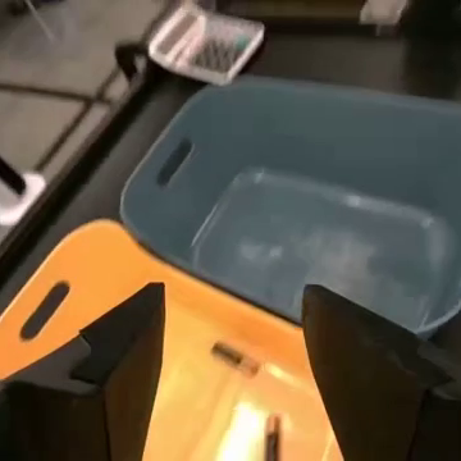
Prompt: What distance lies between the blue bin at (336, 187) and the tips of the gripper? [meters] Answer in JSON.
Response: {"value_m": 0.363}

